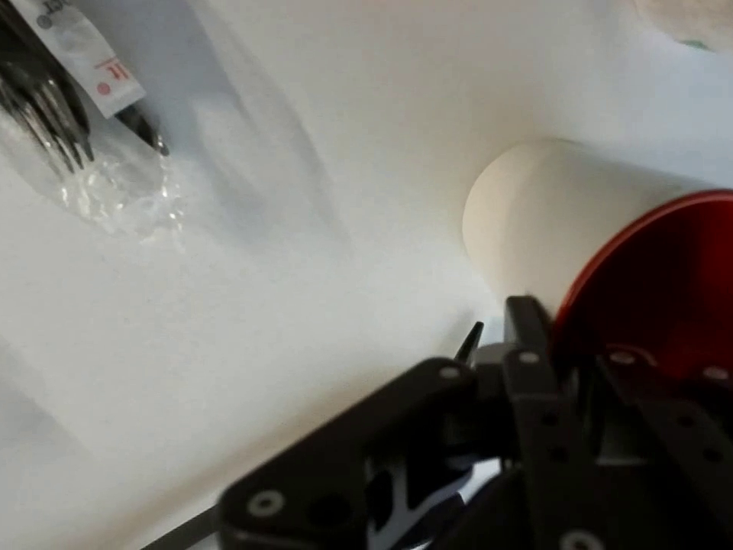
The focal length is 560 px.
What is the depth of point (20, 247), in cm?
20.5
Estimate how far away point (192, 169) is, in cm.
20.9
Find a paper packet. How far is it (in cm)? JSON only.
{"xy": [77, 49], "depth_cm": 16.8}
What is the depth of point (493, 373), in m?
0.131
